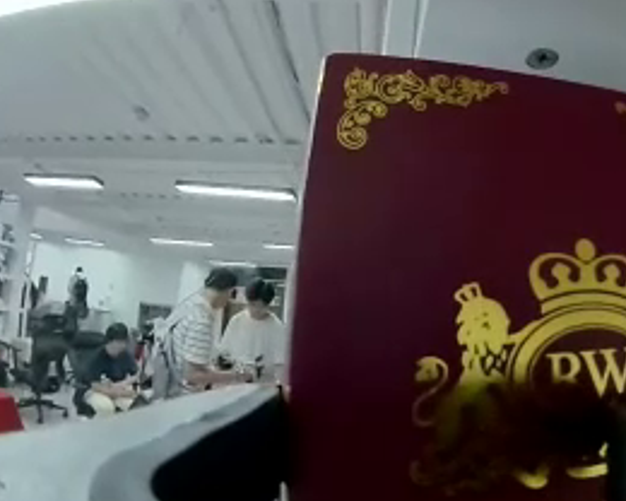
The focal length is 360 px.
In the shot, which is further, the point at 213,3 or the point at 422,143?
the point at 213,3

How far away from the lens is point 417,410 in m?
0.097

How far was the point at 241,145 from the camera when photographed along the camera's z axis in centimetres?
316.1

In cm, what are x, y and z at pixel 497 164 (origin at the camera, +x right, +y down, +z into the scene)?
(5.4, -2.6, 9.7)

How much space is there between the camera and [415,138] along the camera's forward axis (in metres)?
0.104

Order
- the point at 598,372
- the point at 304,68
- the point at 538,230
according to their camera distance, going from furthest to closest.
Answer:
the point at 304,68 → the point at 538,230 → the point at 598,372

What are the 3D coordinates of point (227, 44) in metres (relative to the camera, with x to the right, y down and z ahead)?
(-0.531, -1.124, 1.931)

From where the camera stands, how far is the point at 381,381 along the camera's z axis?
0.325 ft

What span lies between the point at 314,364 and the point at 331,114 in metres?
0.075

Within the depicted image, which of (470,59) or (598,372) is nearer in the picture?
(598,372)

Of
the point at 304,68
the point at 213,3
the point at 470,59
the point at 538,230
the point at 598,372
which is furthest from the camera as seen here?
the point at 304,68

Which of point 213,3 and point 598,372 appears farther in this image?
point 213,3

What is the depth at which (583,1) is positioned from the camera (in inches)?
3.47

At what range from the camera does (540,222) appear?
94 millimetres

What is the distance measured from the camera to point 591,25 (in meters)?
0.097

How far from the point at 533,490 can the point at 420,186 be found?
9.6cm

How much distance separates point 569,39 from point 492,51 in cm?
3.4

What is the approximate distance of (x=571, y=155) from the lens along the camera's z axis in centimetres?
9.3

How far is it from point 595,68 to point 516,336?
5.27 inches

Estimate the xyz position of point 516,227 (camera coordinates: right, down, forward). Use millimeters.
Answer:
(59, -6, 95)

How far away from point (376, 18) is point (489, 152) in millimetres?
1424

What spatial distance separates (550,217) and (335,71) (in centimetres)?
8.5

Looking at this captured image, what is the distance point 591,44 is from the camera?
0.106 metres
